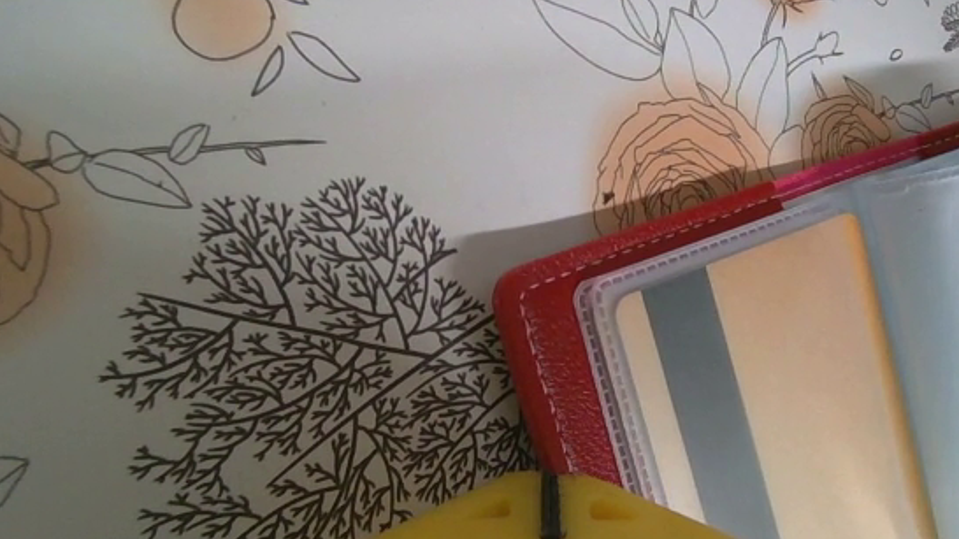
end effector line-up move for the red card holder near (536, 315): left: 2 millimeters; up: 23 millimeters
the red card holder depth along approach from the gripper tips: 14 millimeters
